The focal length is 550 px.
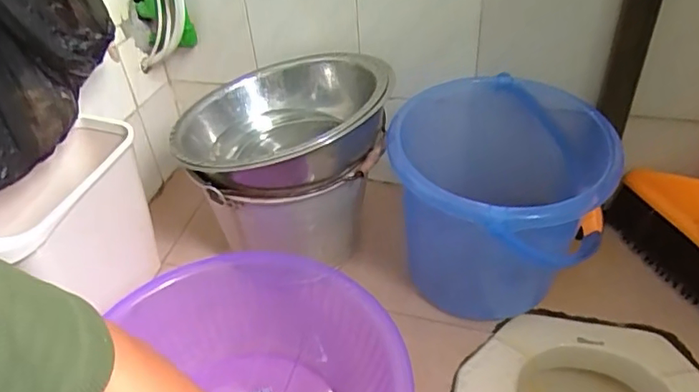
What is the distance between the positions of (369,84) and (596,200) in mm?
365

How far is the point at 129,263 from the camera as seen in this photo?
2.789ft

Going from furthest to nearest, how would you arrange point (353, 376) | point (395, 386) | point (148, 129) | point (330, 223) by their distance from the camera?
point (148, 129), point (330, 223), point (353, 376), point (395, 386)

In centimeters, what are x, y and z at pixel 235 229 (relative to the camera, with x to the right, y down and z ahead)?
(-18.1, 5.4, 87.5)

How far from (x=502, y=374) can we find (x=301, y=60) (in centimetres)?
61.1

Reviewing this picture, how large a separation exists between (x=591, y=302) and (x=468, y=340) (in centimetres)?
21.6

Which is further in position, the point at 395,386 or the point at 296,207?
the point at 296,207

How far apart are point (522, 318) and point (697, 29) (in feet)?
1.601

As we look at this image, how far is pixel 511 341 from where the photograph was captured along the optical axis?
2.839 feet

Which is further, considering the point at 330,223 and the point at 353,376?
the point at 330,223

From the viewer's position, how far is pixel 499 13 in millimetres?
876

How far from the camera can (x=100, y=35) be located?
2.573ft

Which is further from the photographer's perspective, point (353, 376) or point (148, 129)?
point (148, 129)

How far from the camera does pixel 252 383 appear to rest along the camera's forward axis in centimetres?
82.5

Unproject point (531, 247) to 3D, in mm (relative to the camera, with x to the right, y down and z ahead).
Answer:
(251, 71, 764)

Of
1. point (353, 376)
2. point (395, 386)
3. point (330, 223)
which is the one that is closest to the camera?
point (395, 386)

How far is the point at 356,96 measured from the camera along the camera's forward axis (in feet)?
2.874

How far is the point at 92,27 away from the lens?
77.1 centimetres

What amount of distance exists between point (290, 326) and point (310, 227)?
153 millimetres

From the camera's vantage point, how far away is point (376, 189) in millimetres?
1101

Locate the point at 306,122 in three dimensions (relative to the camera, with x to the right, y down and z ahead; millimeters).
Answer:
(-73, -126, 950)

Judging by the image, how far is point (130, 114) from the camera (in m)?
1.029

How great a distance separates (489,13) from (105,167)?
0.617 m
